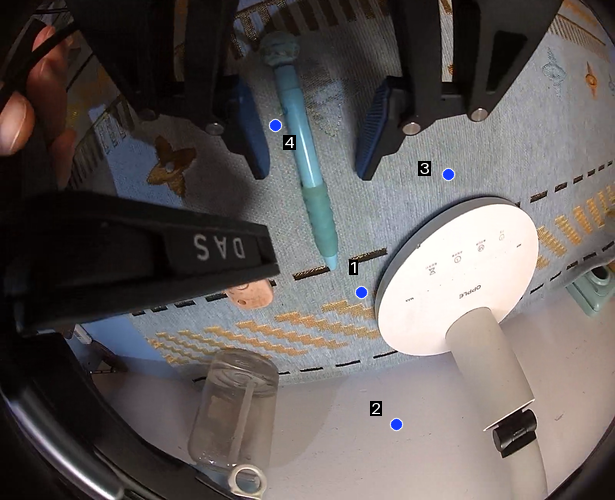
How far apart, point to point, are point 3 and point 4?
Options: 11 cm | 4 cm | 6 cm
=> 11 cm
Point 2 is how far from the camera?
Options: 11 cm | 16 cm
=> 16 cm
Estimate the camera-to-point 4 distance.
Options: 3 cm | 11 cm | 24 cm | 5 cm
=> 11 cm
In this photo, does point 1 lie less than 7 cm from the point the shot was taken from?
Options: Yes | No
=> No
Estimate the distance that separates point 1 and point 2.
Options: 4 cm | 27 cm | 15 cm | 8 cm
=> 15 cm
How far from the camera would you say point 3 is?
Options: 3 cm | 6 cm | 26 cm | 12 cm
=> 12 cm
